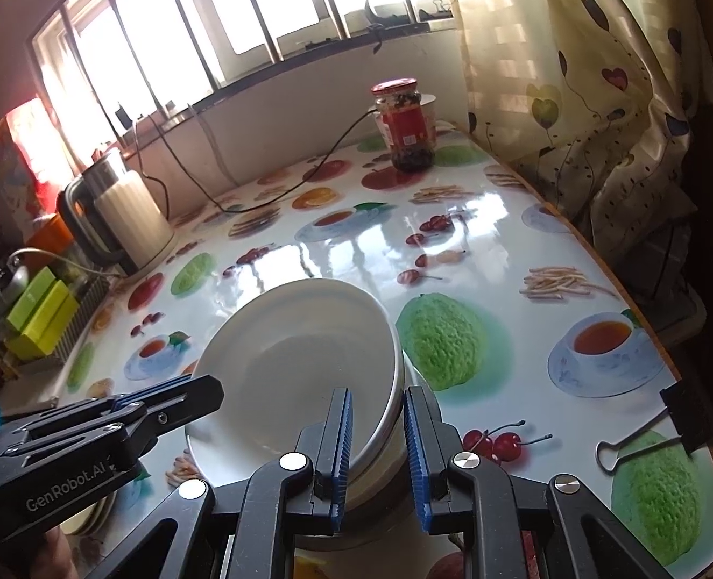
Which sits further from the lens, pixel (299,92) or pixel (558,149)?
Pixel (299,92)
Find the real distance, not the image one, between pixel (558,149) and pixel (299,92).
49.3 centimeters
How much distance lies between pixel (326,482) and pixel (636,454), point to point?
18.9 centimeters
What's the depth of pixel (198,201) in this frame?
70.3 centimeters
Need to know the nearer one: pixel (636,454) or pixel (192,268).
Pixel (636,454)
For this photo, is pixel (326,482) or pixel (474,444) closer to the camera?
Pixel (326,482)
